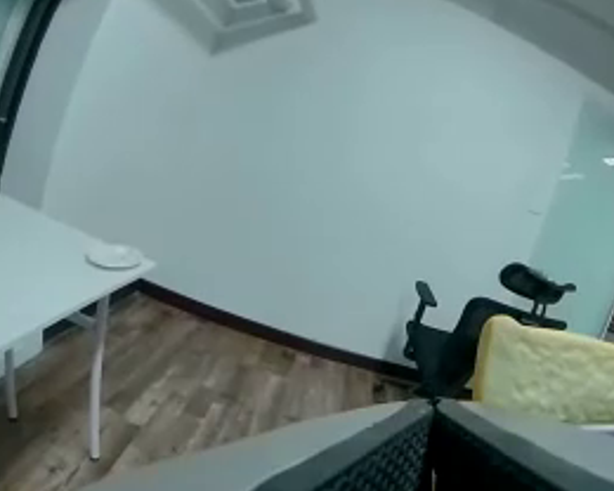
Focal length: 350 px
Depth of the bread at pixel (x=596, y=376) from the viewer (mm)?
around 108 mm

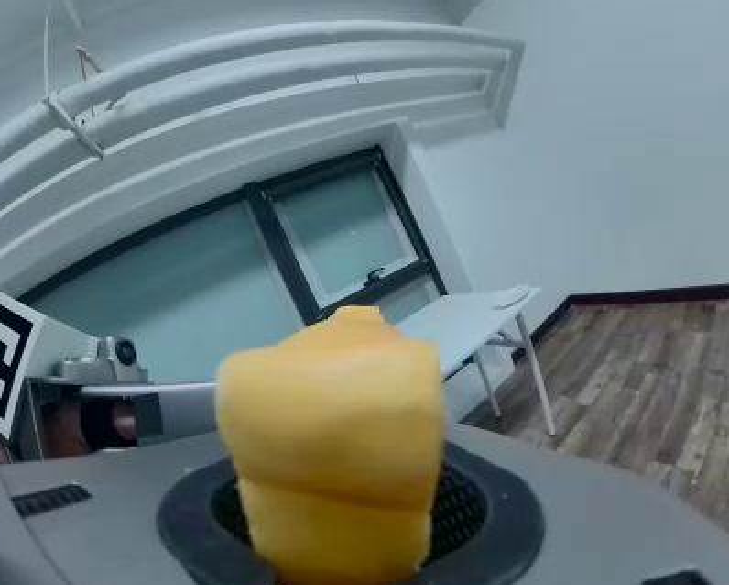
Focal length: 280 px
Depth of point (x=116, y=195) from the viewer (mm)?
around 968 mm

